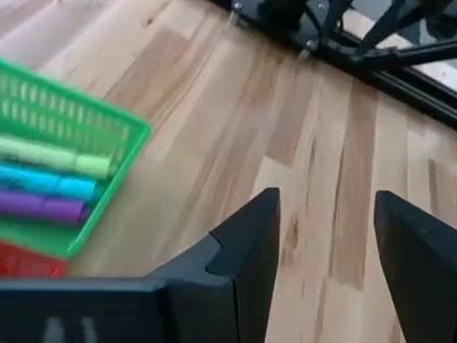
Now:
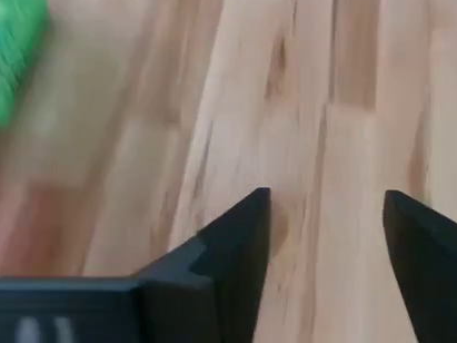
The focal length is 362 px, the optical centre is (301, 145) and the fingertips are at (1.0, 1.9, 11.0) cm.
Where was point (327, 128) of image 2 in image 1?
[325, 302]
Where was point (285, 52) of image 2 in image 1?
[297, 231]
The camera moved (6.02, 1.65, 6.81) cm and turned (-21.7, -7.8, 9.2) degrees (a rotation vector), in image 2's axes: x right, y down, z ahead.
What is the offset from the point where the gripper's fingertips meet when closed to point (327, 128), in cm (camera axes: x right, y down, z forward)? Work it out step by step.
In image 1: (325, 302)
Lens distortion: small
Without the rotation = (325, 302) rotated by (21.7, 7.8, -9.2) degrees = (384, 149)
Disparity in x = 384 − 327 = 57 px
Pixels from centre = 384 − 301 = 83 px
Depth = (focal length × move right − pixels from centre × move ahead) ÷ disparity = (362 × 6.02 − 83 × 6.81) ÷ 57 = (2179.24 − 565.23) ÷ 57 = 1614.01 ÷ 57 = 28.3 cm
Right of the camera = (x − centre x) × depth ÷ focal length = (327 − 301) × 28.3 ÷ 362 = 2.0 cm
Down from the camera = (y − centre y) × depth ÷ focal length = (128 − 145) × 28.3 ÷ 362 = -1.3 cm
Offset = (right, down, depth) − fingertips = (2.0, -1.3, 28.3) − (1.0, 1.9, 11.0) = (1.0, -3.2, 17.3) cm
Between the fingers? no
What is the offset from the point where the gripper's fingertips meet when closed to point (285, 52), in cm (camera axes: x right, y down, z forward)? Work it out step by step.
In image 1: (297, 231)
Lens distortion: small
Without the rotation = (297, 231) rotated by (21.7, 7.8, -9.2) degrees = (349, 88)
Disparity in x = 349 − 285 = 64 px
Pixels from centre = 349 − 301 = 48 px
Depth = (focal length × move right − pixels from centre × move ahead) ÷ disparity = (362 × 6.02 − 48 × 6.81) ÷ 64 = (2179.24 − 326.88) ÷ 64 = 1852.36 ÷ 64 = 28.9 cm
Right of the camera = (x − centre x) × depth ÷ focal length = (285 − 301) × 28.9 ÷ 362 = -1.3 cm
Down from the camera = (y − centre y) × depth ÷ focal length = (52 − 145) × 28.9 ÷ 362 = -7.4 cm
Offset = (right, down, depth) − fingertips = (-1.3, -7.4, 28.9) − (1.0, 1.9, 11.0) = (-2.3, -9.3, 17.9) cm
Between the fingers? no
